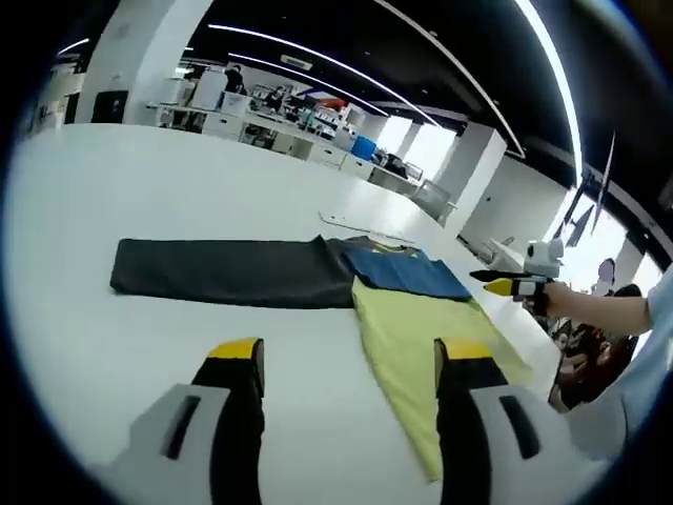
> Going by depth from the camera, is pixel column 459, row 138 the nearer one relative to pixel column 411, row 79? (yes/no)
no
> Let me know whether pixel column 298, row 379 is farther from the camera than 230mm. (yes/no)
no
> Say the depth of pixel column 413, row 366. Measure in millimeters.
That's 232mm.
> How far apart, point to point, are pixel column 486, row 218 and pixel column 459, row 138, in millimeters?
I'd say 2021mm.
